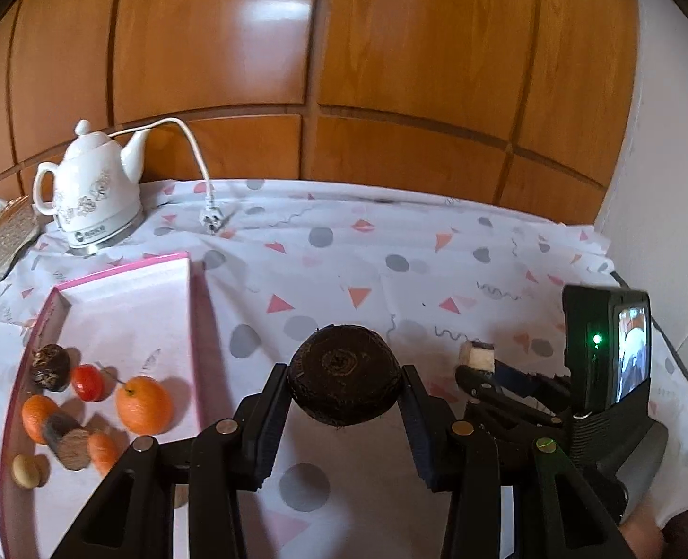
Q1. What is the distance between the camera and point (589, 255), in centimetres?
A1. Roughly 43.9 centimetres.

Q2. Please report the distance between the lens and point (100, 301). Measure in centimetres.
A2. The depth is 23.6 centimetres.

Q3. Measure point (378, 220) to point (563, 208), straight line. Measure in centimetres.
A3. They're about 49.7 centimetres apart.

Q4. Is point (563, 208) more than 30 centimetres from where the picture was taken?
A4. yep

